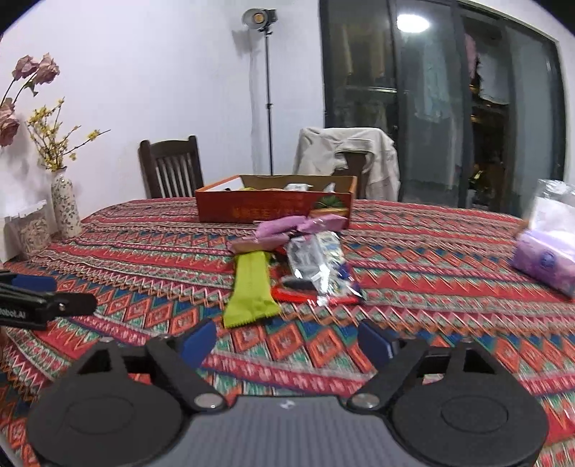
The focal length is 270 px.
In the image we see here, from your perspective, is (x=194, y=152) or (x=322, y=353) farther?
(x=194, y=152)

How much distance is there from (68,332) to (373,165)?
1.32 m

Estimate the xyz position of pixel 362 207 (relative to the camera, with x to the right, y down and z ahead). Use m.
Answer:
(0.180, -0.128, 0.628)

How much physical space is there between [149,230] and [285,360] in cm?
46.7

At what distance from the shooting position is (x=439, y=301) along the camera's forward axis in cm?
26.9

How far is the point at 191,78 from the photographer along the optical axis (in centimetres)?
109.5

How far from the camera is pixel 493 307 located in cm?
24.3

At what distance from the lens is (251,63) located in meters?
1.55

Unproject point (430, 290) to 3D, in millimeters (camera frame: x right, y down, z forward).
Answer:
(171, 38, 289)

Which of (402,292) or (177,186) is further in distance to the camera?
(177,186)

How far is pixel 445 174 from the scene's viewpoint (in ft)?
5.91

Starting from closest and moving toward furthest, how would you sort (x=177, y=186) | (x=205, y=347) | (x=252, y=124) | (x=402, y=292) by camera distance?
(x=205, y=347), (x=402, y=292), (x=177, y=186), (x=252, y=124)

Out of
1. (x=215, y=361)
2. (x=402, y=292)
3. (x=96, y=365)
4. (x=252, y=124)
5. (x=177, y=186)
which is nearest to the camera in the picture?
(x=96, y=365)

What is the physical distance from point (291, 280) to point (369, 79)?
6.822 ft

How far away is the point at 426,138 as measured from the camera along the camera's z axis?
1.73 meters

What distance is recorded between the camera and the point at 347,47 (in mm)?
1576

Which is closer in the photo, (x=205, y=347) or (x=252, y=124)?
(x=205, y=347)

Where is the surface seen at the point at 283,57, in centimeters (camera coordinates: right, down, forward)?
(-3.5, -147.8, 154.8)

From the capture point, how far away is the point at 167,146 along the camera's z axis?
1033 millimetres

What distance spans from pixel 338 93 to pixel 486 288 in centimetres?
199.7

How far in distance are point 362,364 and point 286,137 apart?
188.6 cm

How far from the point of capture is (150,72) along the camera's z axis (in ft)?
2.70

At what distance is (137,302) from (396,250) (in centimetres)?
37.7
